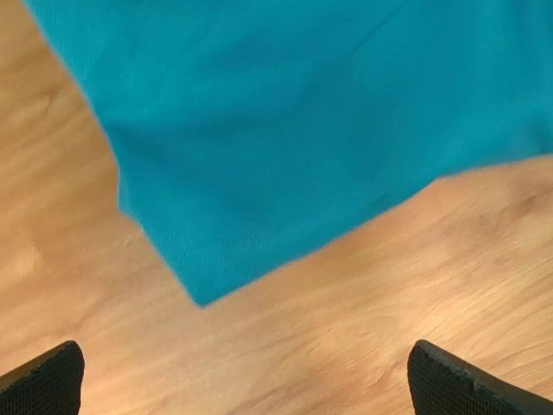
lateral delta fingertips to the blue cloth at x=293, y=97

0.019 m right, approximately.

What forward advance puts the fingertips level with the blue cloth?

0.134 m along the approach axis.

